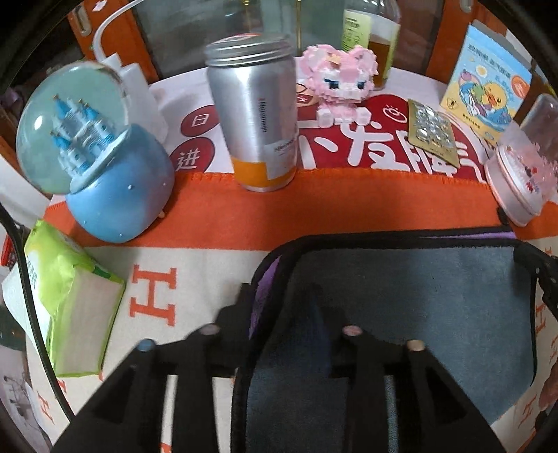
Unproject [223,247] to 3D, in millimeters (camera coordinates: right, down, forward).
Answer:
(-39, 8, 151)

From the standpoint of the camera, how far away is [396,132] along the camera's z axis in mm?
194

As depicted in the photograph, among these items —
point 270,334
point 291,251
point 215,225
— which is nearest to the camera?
point 270,334

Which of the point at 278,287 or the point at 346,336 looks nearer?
the point at 346,336

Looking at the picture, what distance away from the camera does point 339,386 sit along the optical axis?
0.328 feet

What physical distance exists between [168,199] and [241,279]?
100mm

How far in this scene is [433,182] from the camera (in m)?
0.165

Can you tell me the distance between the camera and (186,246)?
0.154 meters

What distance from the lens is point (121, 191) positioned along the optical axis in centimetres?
11.9

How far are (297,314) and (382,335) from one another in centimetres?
5.7

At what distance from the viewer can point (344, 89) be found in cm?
15.9

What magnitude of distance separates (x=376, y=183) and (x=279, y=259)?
10.6 cm

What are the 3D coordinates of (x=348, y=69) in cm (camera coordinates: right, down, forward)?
(6.4, -15.1, 14.2)

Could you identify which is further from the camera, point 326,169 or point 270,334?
point 326,169

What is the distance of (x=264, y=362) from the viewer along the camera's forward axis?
10.6cm

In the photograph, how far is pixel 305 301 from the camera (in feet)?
0.411

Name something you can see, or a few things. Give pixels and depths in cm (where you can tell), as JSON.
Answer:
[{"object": "blue castle snow globe", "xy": [91, 149]}, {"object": "green tissue pack", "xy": [70, 303]}, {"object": "pink block-built toy animal", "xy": [344, 80], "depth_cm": 15.2}]

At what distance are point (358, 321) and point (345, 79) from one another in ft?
0.652
